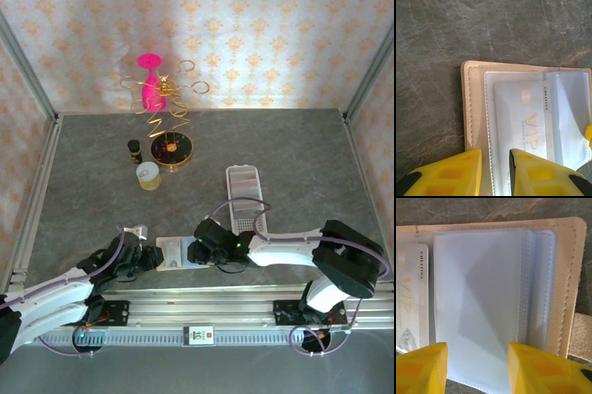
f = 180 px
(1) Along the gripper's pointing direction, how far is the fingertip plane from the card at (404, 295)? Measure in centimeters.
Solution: 4.4 cm
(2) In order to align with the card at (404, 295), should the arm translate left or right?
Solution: left
